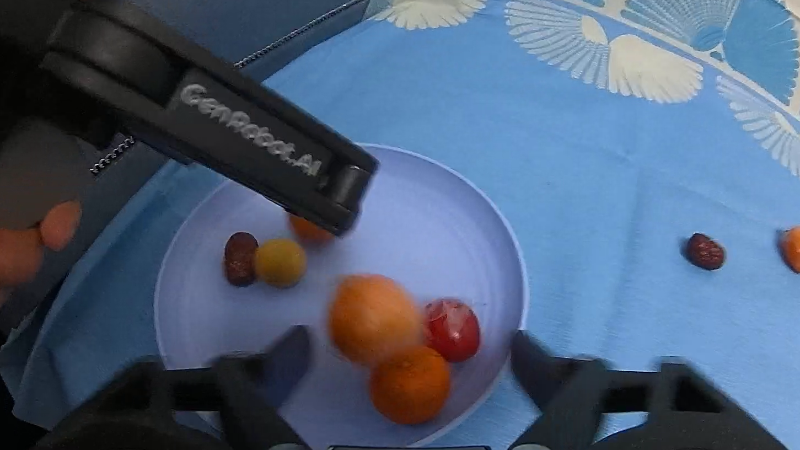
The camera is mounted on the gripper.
<question>If the red fruit at pixel (452, 325) is nudged a bit to the right in the camera view, does the horizontal gap between it and the yellow-green fruit at pixel (280, 260) shrink?</question>
<answer>no</answer>
<question>If x runs from the photo's left edge rightward, is the yellow-green fruit at pixel (280, 260)'s x minus the red fruit at pixel (452, 325)'s x negative?</question>
<answer>yes</answer>
